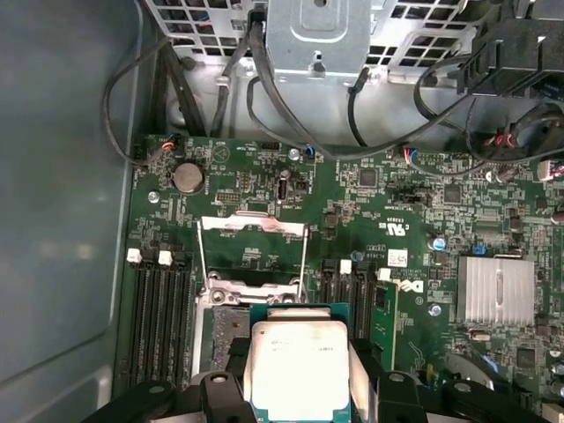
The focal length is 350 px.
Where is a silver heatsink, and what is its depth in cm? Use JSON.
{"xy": [496, 289], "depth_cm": 22.2}
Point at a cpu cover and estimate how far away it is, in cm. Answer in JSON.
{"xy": [252, 224], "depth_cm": 23.7}
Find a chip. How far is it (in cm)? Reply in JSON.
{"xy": [300, 362], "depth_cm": 15.3}
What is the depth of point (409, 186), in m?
0.239
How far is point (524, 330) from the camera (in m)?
0.229
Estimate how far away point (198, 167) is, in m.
0.237
